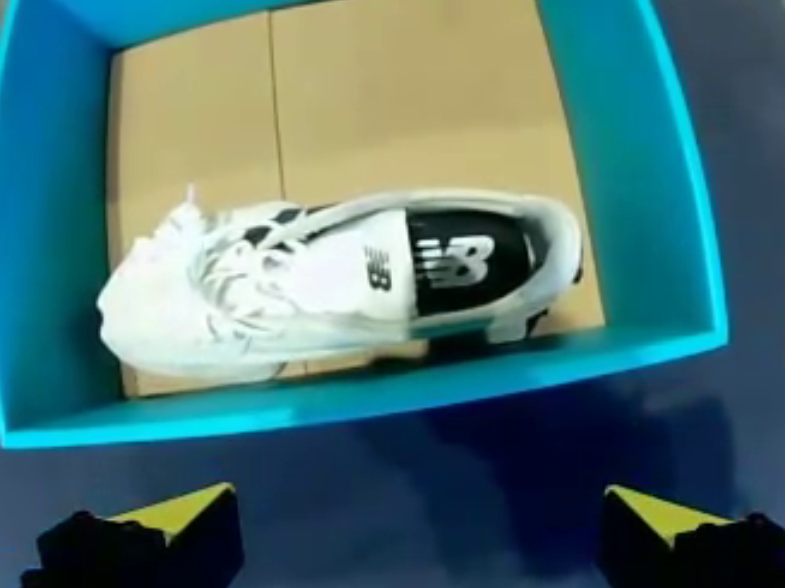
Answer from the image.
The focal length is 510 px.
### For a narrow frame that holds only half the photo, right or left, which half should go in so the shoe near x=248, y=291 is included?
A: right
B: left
B

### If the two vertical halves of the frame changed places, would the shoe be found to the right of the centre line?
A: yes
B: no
A

